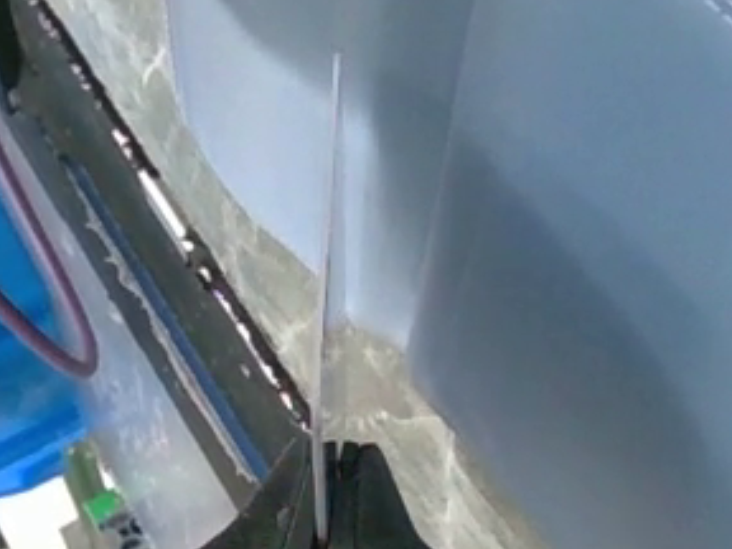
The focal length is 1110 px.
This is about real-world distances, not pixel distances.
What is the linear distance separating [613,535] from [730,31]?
65 millimetres

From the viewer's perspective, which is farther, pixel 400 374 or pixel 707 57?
pixel 400 374

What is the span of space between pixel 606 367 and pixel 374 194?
0.045 m

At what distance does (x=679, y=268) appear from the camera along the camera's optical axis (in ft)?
0.341

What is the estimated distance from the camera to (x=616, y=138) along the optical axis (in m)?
0.105

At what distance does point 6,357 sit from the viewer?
630 millimetres

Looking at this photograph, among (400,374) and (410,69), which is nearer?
(410,69)

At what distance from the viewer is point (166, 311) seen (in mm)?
354

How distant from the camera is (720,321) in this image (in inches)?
3.97

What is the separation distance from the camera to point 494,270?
136 mm

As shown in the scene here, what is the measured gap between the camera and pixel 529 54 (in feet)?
0.365

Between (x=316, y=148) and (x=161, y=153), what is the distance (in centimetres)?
13.5

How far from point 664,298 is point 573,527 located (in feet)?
0.142

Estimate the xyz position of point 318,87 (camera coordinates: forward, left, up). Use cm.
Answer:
(15.1, 0.6, 2.5)

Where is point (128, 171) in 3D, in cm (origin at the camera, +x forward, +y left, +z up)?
(33.0, 7.0, 3.0)

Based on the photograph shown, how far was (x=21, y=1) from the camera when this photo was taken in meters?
0.354

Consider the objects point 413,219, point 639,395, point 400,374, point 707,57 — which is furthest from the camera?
point 400,374

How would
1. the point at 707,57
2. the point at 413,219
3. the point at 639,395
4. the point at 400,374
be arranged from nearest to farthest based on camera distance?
the point at 707,57, the point at 639,395, the point at 413,219, the point at 400,374

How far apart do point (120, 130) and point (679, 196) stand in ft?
0.783

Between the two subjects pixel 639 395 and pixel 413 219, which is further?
pixel 413 219

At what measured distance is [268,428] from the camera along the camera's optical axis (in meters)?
0.303

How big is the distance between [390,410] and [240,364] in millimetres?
94

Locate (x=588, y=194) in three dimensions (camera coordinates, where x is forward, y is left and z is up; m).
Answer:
(0.112, -0.023, 0.008)
